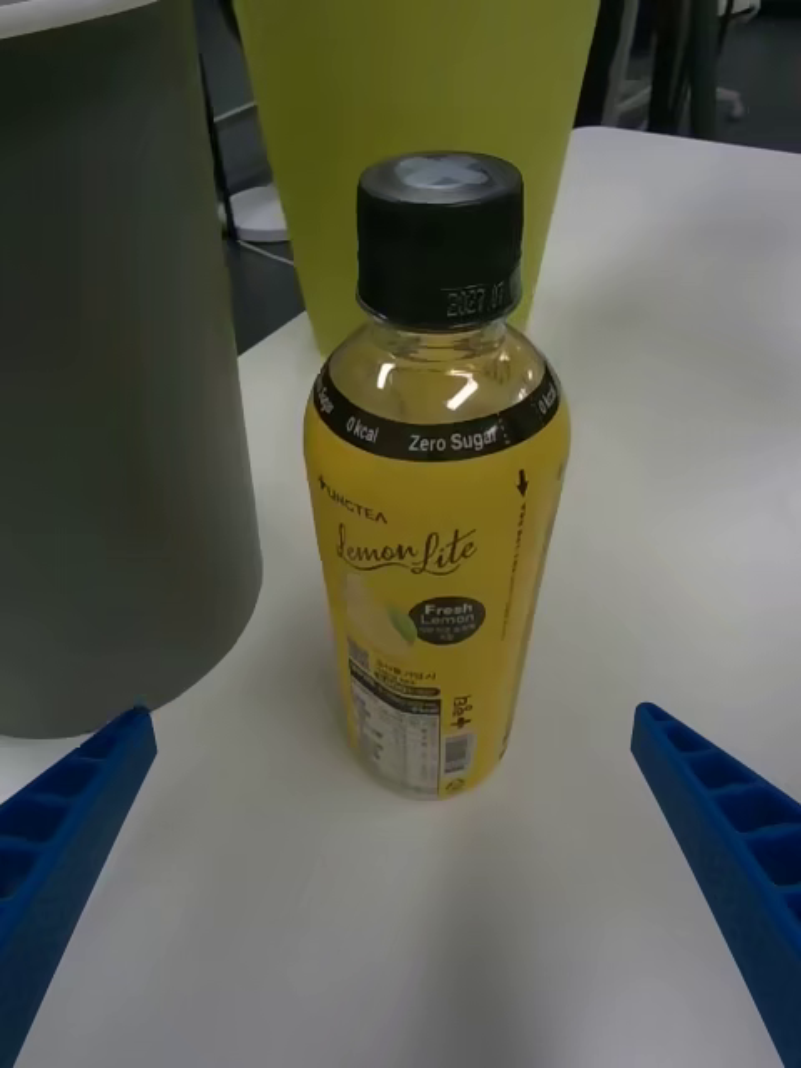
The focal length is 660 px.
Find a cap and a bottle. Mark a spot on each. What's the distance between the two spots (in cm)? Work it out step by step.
Cap: at (424, 239), depth ≈ 11.1 cm
Bottle: at (434, 464), depth ≈ 12.9 cm
Difference across the image ≈ 3.6 cm
Depth difference = 12.9 - 11.1 = 1.8 cm
Total distance = √(difference across the image² + depth difference²) = √(3.6² + 1.8²) = 4.0 cm
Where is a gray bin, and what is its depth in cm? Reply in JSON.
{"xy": [129, 518], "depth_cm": 20.6}
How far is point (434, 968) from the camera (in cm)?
20.9
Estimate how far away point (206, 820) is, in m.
0.243
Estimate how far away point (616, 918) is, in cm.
21.7
